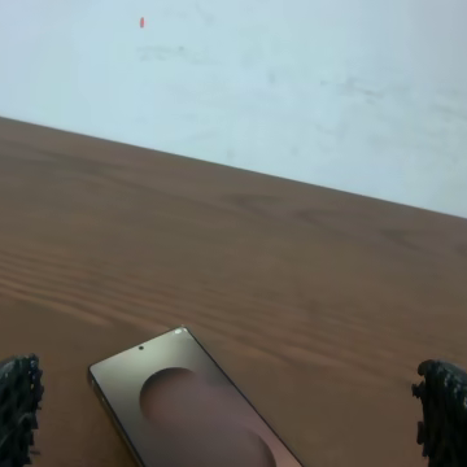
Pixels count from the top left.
For the fingers to line up with the phone, the hand should shift 30 mm to the left.
The gripper's vertical error to the phone, expressed in its own frame, is 144 mm down.
From where the picture was taken, the phone is about 256 mm away.
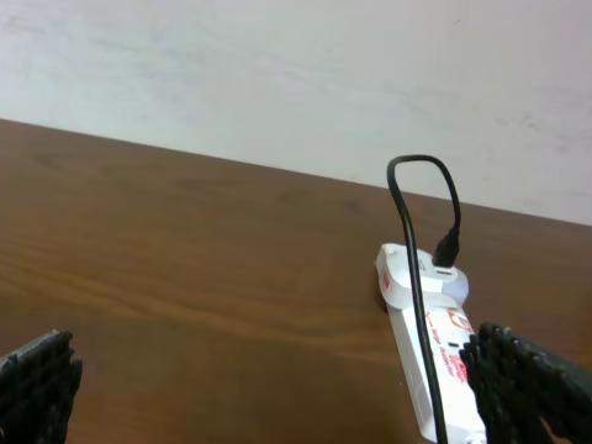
For the fingers to line up with the white adapter, the hand should shift 150 mm to the right.
From where the picture was taken, the white adapter is about 330 mm away.
